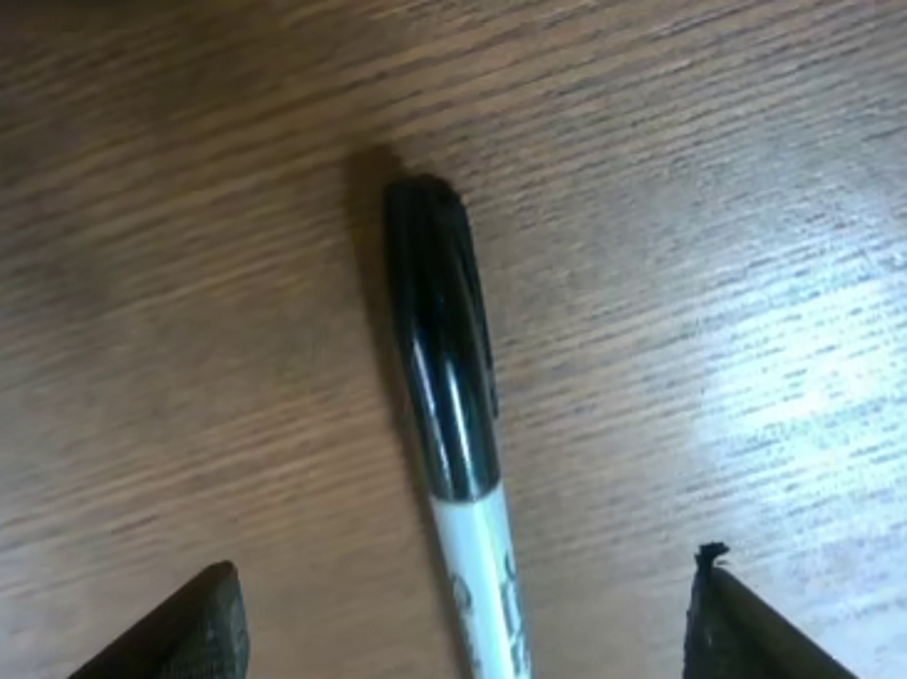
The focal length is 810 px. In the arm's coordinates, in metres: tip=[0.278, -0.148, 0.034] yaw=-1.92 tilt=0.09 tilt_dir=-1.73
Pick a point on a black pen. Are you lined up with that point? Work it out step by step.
Black pen: pixel (434, 283)
Spot straight below the gripper: (449, 443)
Offset right in the picture ≈ -0.001 m
Offset up in the picture ≈ 0.027 m
Picture right, in the arm's axes = (cos(yaw), sin(yaw)) = (cos(-1.92), sin(-1.92)) = (-0.342, -0.940)
Picture up, in the arm's axes = (-sin(yaw), cos(yaw)) = (0.940, -0.342)
Move = offset right × picture right + offset up × picture up = -0.001 × (-0.342, -0.940) + 0.027 × (0.940, -0.342) = (0.026, -0.008) m
New position = tip + move = (0.278, -0.148) + (0.026, -0.008) = (0.304, -0.156) m
Distance to move = √(0.026² + (-0.008)²) = 0.027 m
Lined up (within 0.02 m)? 0.027 ≥ 0.02, so no
